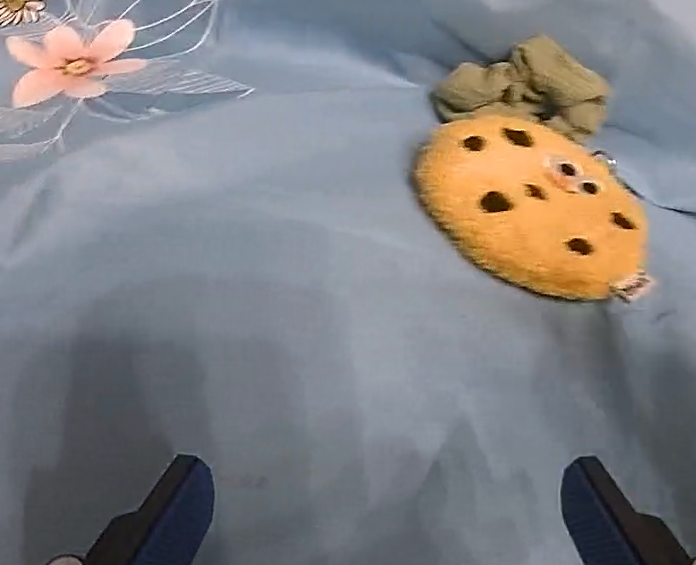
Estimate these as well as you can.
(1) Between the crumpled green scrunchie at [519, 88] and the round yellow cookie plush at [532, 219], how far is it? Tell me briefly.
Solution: The distance is about 115 millimeters.
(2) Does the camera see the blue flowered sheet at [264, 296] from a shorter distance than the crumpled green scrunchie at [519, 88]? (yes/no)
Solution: yes
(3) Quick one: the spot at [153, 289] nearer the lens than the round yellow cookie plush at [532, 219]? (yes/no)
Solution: yes
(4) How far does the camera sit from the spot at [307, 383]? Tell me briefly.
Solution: The camera is 165 millimeters from the spot at [307, 383].
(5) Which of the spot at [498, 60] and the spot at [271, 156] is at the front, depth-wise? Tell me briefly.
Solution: The nearer one is the spot at [271, 156].
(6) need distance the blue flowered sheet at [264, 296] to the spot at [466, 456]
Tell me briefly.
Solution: roughly 88 millimeters
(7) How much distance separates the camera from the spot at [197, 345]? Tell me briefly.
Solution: 164 millimeters.
